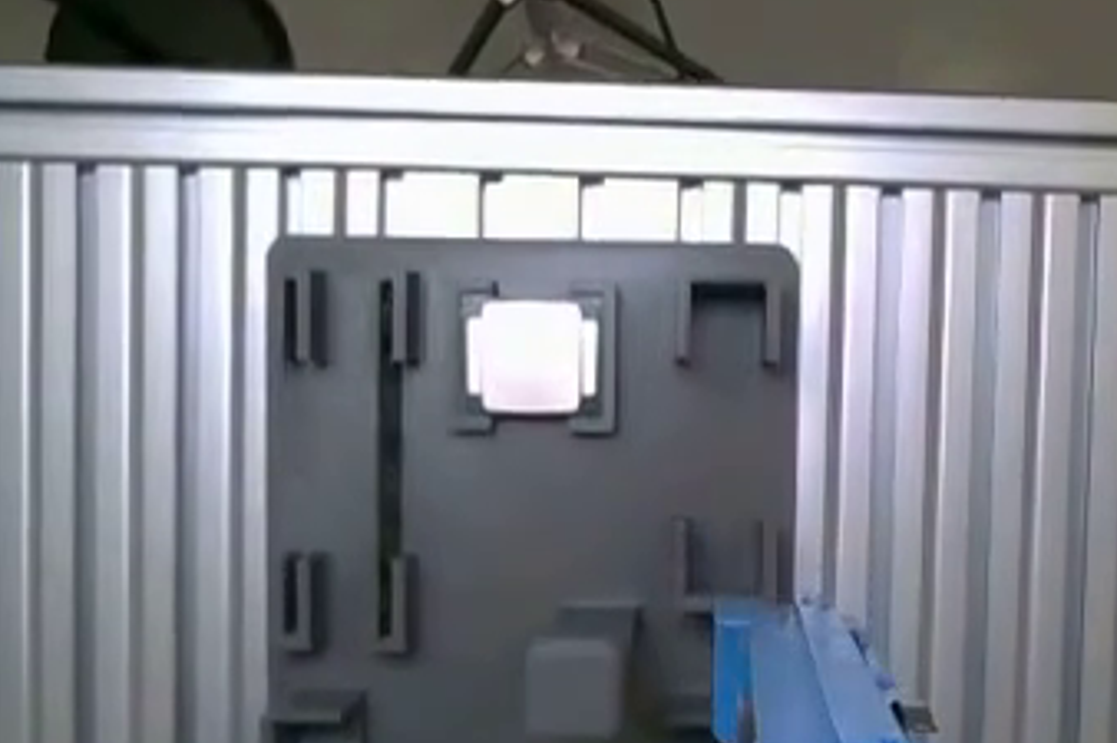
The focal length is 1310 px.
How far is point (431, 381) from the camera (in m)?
0.506
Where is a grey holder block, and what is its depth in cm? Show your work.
Location: (507, 539)
Edges: (269, 512), (791, 520)
Size in pixels = sqrt((791 - 269)**2 + (520 - 512)**2) = 522 px
True size ~ 20.3 cm
Distance = focal length * true size / size in pixels = 1310 * 20.3 / 522 = 50.9 cm
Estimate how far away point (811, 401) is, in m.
0.524
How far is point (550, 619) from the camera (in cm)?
51.2
